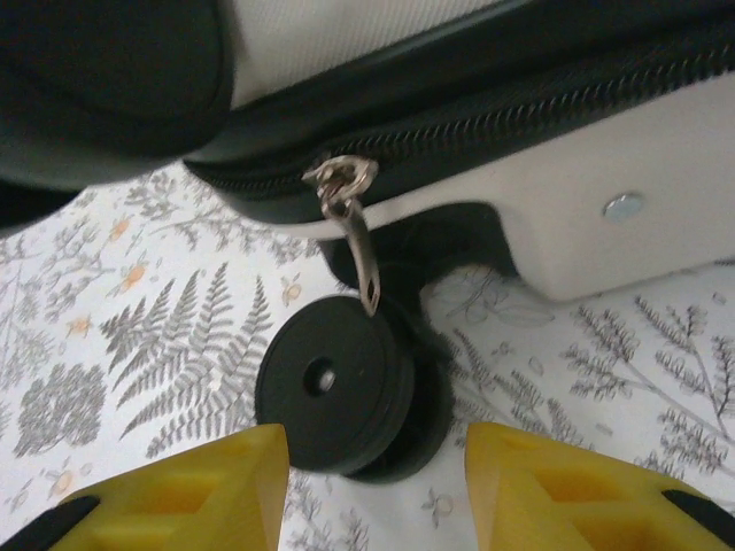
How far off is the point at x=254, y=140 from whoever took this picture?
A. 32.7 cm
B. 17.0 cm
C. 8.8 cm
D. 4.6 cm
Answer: C. 8.8 cm
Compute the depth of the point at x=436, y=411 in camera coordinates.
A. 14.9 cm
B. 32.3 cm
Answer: A. 14.9 cm
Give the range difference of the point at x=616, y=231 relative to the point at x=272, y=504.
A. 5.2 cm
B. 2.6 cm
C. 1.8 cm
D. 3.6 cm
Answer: D. 3.6 cm
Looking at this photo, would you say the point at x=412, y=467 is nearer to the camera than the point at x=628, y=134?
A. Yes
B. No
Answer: B. No
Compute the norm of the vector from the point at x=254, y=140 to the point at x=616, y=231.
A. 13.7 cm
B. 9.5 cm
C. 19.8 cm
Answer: B. 9.5 cm
